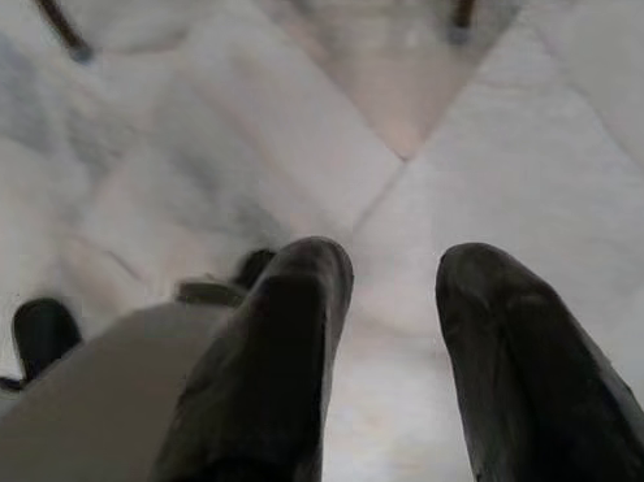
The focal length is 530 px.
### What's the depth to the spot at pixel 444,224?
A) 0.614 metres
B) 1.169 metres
A)

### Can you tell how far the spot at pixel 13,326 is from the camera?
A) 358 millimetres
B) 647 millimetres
B)

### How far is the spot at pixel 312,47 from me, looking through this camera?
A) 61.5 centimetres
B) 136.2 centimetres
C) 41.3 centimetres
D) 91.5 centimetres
A)

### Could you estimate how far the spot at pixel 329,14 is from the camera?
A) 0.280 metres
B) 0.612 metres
B)

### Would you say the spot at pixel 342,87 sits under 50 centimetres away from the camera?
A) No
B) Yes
A)

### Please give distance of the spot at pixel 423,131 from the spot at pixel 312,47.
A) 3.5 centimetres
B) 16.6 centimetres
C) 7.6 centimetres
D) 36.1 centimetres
B)

